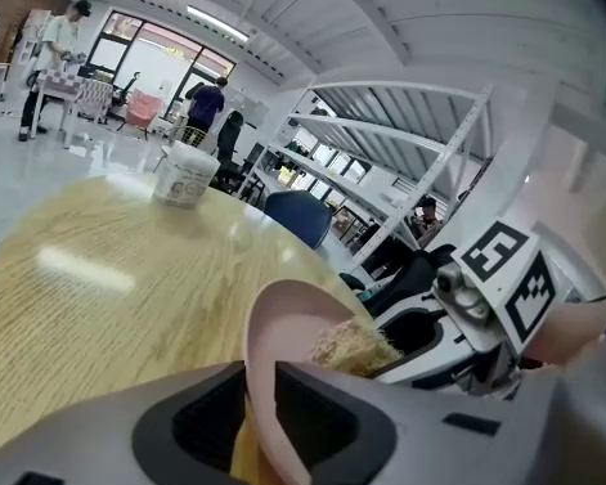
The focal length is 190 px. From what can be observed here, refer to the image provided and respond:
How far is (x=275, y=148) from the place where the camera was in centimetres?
216.4

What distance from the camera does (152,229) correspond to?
17.3 cm

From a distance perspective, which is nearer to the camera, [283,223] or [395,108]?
[283,223]

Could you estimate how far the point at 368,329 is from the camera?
16.9 centimetres

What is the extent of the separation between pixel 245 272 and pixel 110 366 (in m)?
0.18

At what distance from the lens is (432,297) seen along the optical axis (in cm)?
19.5

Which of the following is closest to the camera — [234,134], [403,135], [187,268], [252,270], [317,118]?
[187,268]

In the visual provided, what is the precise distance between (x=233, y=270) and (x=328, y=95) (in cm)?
262.9

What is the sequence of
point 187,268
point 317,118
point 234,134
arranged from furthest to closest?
point 234,134
point 317,118
point 187,268

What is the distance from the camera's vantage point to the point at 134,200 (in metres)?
0.19

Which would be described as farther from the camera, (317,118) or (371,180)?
(371,180)

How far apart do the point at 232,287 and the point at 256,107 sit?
5647 millimetres

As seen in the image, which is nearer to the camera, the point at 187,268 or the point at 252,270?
the point at 187,268

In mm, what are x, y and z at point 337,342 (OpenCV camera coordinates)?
(34, 89, 163)

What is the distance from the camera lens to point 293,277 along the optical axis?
12.57 inches

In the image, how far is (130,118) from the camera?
250.7cm

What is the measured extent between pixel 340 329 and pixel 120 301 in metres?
0.19

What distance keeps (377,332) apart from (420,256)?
1178 mm

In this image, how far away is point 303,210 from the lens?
118.1 cm

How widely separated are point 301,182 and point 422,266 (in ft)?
16.88

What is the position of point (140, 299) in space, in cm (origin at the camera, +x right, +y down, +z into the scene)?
(-11.9, 4.0, 10.8)

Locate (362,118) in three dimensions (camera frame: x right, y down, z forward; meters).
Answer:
(0.740, -1.455, 2.169)

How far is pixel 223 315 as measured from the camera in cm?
15.5
